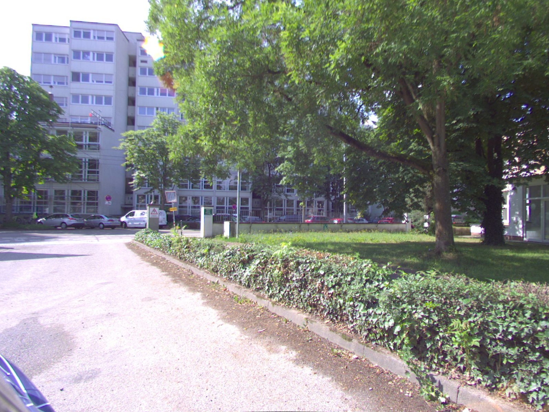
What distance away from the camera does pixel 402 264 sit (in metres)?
8.39

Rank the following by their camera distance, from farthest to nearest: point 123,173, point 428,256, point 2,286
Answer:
point 123,173 → point 428,256 → point 2,286

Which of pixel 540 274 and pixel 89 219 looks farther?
pixel 89 219

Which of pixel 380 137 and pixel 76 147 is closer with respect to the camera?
pixel 380 137

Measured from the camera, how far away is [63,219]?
3248cm

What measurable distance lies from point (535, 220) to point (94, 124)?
142 ft

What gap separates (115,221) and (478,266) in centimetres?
3332

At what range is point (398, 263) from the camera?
863cm

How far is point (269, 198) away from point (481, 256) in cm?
3742

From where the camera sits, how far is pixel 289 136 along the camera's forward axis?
49.6ft

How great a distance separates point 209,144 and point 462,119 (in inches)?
275

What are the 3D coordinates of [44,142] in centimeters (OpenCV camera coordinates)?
(-2055, -551, 3128)

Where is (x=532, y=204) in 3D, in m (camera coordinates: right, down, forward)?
(15.38, -0.06, 19.87)

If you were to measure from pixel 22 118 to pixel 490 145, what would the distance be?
34376mm

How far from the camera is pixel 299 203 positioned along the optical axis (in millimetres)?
55991

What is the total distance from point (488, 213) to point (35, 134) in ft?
109

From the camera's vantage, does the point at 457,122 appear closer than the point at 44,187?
Yes

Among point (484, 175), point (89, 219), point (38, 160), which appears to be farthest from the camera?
point (89, 219)

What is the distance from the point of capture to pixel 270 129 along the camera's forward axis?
6.10 meters

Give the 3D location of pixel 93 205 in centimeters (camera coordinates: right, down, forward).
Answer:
(-2140, -4, 4131)

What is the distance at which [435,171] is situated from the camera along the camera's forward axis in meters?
14.4

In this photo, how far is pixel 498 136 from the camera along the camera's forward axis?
18033mm

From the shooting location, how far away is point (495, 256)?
8694 millimetres
